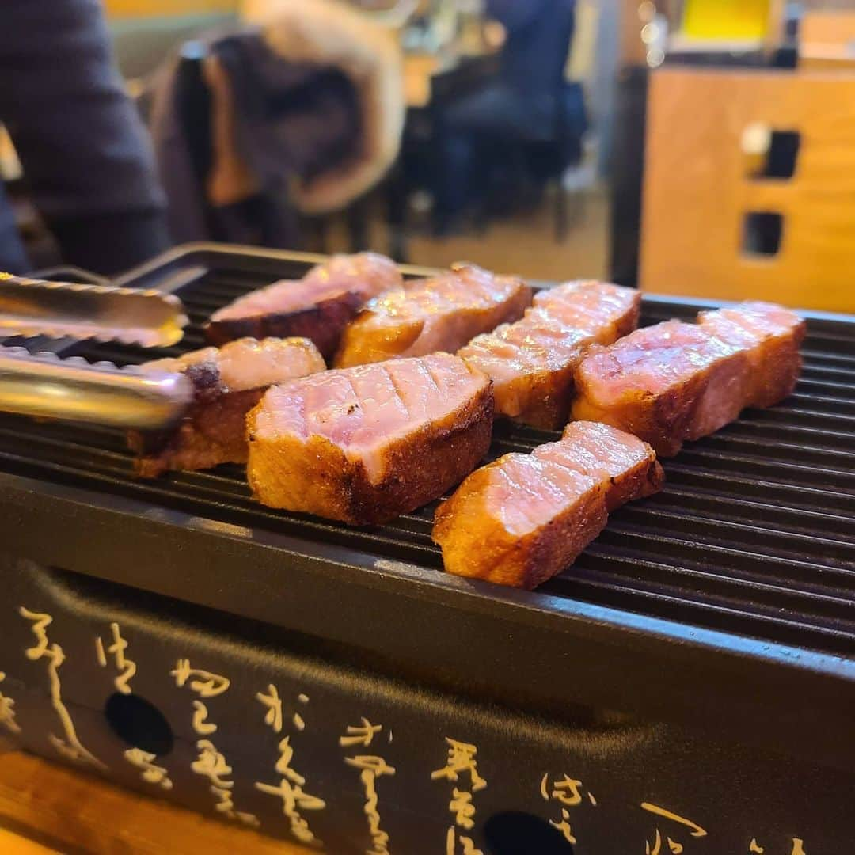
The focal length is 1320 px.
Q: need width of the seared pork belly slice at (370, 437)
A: 33 mm
